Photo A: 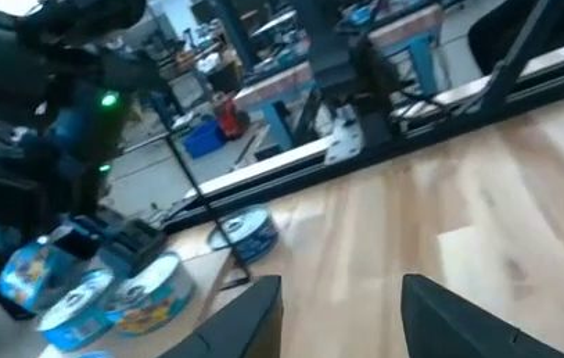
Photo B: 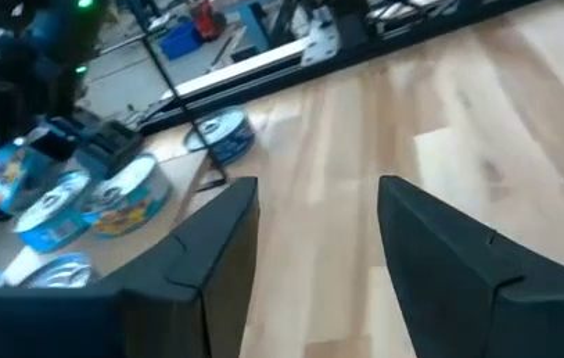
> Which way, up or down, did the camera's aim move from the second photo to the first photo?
up
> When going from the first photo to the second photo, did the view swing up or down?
down
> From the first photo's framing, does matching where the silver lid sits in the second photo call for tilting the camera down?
yes
